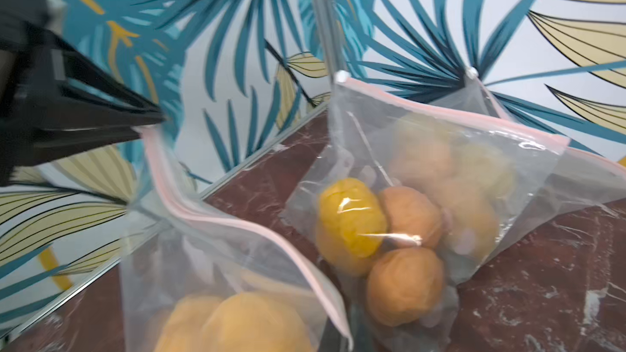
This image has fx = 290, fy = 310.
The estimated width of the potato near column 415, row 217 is 52 mm.
